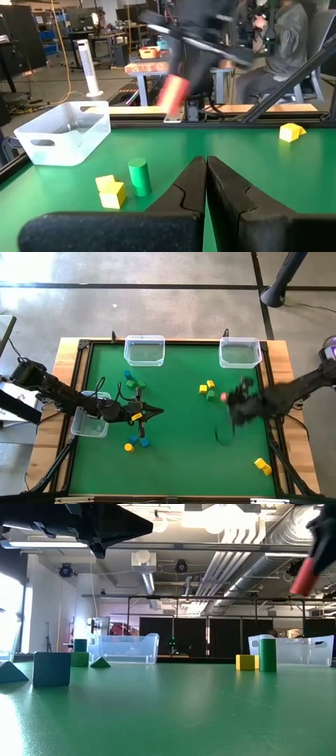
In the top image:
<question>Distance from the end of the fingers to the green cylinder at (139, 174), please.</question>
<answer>From the fingertips, the distance to the green cylinder at (139, 174) comes to 27.5 centimetres.</answer>
